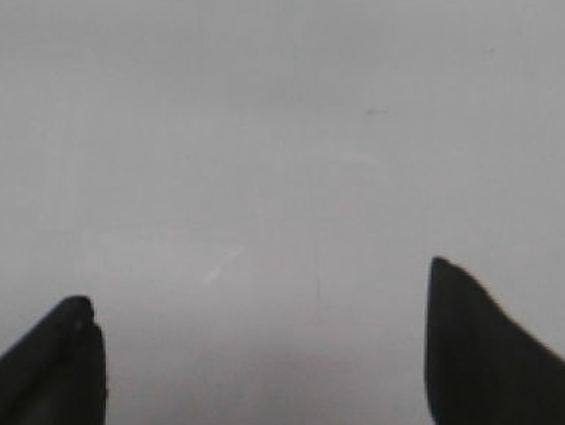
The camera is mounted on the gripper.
Say the depth of point (191, 196). Answer in cm.
33.6 cm

Need the farther of point (215, 18) and point (77, 200) from the camera.
point (77, 200)

Please report the distance between the lens and point (468, 51). Answer in cm.
29.2 cm

